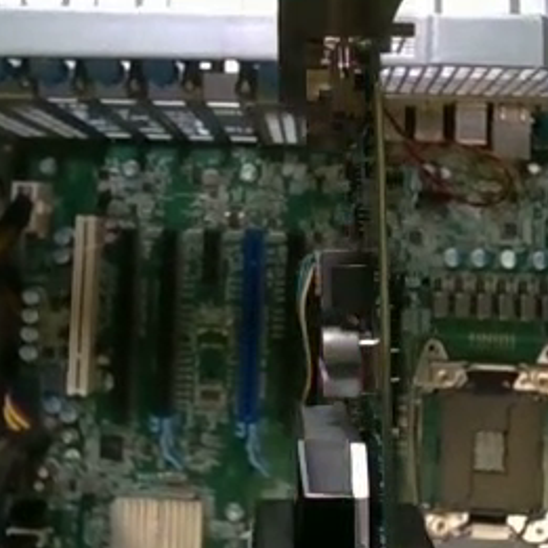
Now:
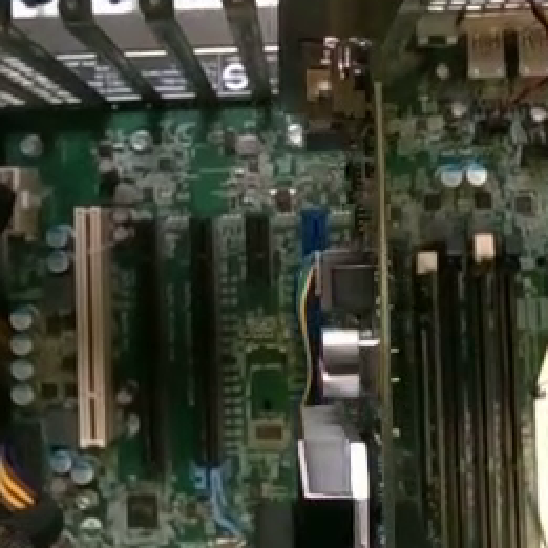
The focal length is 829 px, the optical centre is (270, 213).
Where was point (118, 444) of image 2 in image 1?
[96, 395]
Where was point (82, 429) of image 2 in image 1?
[69, 381]
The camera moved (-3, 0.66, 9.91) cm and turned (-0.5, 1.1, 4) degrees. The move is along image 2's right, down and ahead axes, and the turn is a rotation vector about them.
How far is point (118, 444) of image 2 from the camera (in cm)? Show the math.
Match in image 1: (96, 395)
Lens distortion: small
With the camera's turn undone = (96, 395) rotated by (0.5, -1.1, -4) degrees = (93, 400)
Shift in y = 400 - 444 = -44 px
Pixels from centre = 400 - 213 = 187 px
Depth = (focal length · move down - pixels from centre · move ahead) / shift = (829 · 0.66 - 187 · 9.91) / (-44) = (547.14 - 1853.17) / (-44) = -1306.03 / (-44) = 29.7 cm
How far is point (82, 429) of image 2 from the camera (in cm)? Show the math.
Match in image 1: (69, 381)
Lens distortion: small
With the camera's turn undone = (69, 381) rotated by (0.5, -1.1, -4) degrees = (64, 388)
Shift in y = 388 - 429 = -41 px
Pixels from centre = 388 - 213 = 175 px
Depth = (focal length · move down - pixels from centre · move ahead) / shift = (829 · 0.66 - 175 · 9.91) / (-41) = (547.14 - 1734.25) / (-41) = -1187.11 / (-41) = 29.0 cm
